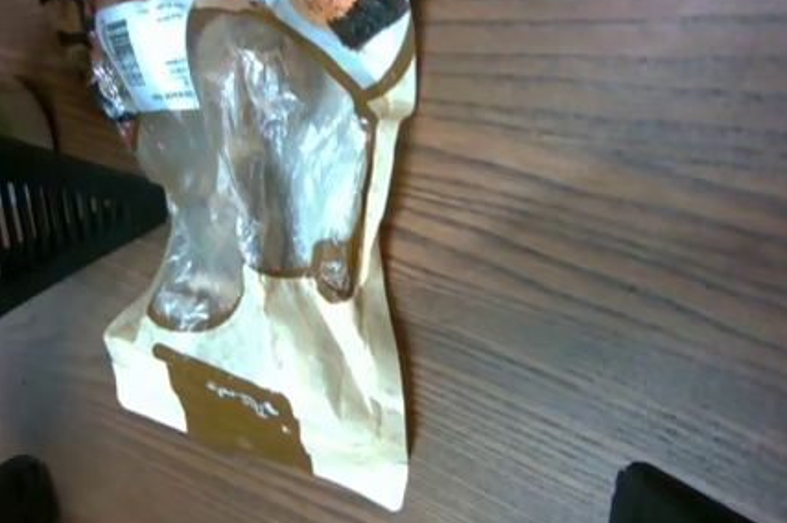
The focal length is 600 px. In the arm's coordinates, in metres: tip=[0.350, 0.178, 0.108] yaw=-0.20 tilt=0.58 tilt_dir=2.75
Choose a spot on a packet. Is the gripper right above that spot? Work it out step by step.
Packet: at (234, 41)
Where the gripper would land: (551, 284)
Offset right in the picture ≈ -0.106 m
Offset up in the picture ≈ 0.073 m
Picture right, in the arm's axes = (cos(yaw), sin(yaw)) = (cos(-0.20), sin(-0.20)) = (0.980, -0.199)
Picture up, in the arm's axes = (-sin(yaw), cos(yaw)) = (0.199, 0.980)
Move = offset right * picture right + offset up * picture up = -0.106 * (0.980, -0.199) + 0.073 * (0.199, 0.980) = (-0.089, 0.093) m
Target = tip + move = (0.350, 0.178) + (-0.089, 0.093) = (0.261, 0.271) m
Distance to move = sqrt((-0.089)^2 + 0.093^2) = 0.129 m
Lined up (within 0.02 m)? 0.129 >= 0.02, so no
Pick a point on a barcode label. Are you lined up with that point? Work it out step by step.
Barcode label: at (140, 26)
Where the gripper would land: (551, 284)
Offset right in the picture ≈ -0.144 m
Offset up in the picture ≈ 0.079 m
Picture right, in the arm's axes = (cos(yaw), sin(yaw)) = (cos(-0.20), sin(-0.20)) = (0.980, -0.199)
Picture up, in the arm's axes = (-sin(yaw), cos(yaw)) = (0.199, 0.980)
Move = offset right * picture right + offset up * picture up = -0.144 * (0.980, -0.199) + 0.079 * (0.199, 0.980) = (-0.125, 0.106) m
Target = tip + move = (0.350, 0.178) + (-0.125, 0.106) = (0.225, 0.284) m
Distance to move = sqrt((-0.125)^2 + 0.106^2) = 0.164 m
Lined up (within 0.02 m)? 0.164 >= 0.02, so no
